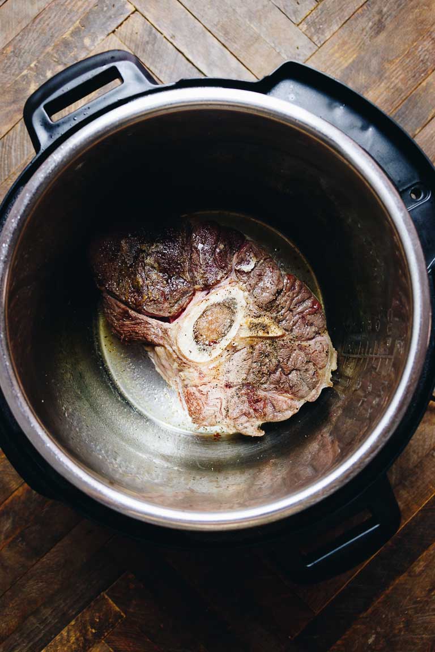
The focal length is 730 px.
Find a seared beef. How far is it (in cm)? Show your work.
Pixel: (216, 323)
Opposite edges: (101, 239), (316, 398)
Size in the image = √((316 - 101)² + (398 - 239)²) = 267 px
Real size ≈ 19.9 cm
Distance from the camera = focal length · real size / size in the image = 730 · 19.9 / 267 = 54.4 cm
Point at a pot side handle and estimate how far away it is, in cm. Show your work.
Pixel: (80, 90)
Opposite edges: (26, 125), (139, 63)
Size in the image = √((139 - 26)² + (125 - 63)²) = 129 px
Real size ≈ 8.1 cm
Distance from the camera = focal length · real size / size in the image = 730 · 8.1 / 129 = 45.8 cm
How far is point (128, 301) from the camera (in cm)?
53.7
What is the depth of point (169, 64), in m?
0.584
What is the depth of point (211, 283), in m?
0.546
